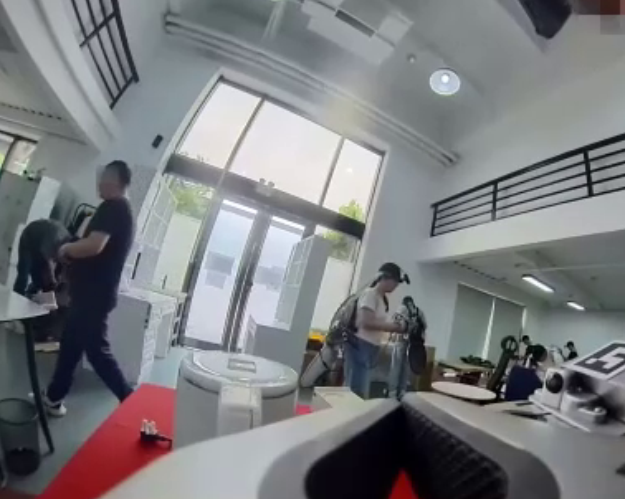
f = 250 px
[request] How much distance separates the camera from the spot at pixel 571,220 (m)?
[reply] about 1.7 m
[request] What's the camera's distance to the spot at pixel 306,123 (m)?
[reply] about 4.1 m
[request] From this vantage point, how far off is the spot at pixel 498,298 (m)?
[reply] about 4.5 m
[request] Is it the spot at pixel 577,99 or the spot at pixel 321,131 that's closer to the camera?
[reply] the spot at pixel 577,99
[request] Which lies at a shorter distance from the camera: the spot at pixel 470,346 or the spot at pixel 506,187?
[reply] the spot at pixel 506,187
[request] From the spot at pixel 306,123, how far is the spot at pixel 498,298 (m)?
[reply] about 5.4 m
